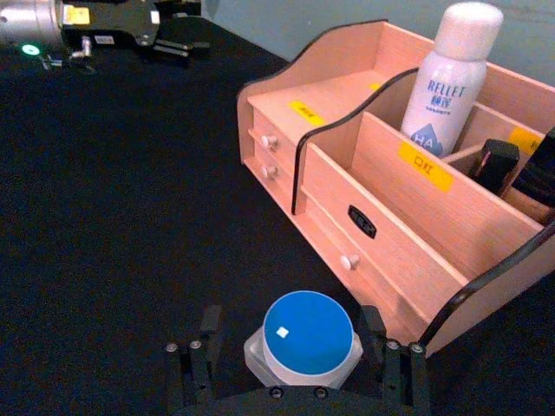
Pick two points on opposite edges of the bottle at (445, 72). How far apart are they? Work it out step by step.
Actual span ≈ 4.3 cm
Endpoints: (423, 62), (481, 88)
Span in the image = √((481 − 423)² + (88 − 62)²) = 64 px
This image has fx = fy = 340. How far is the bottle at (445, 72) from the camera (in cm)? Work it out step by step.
Distance = focal length × actual span / span in the image = 340 × 4.3 / 64 = 22.8 cm
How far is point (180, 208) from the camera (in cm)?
35.2
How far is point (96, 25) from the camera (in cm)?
35.4
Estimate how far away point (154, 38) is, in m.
0.36
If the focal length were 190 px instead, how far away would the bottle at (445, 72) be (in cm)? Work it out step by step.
Distance = focal length × actual span / span in the image = 190 × 4.3 / 64 = 12.8 cm
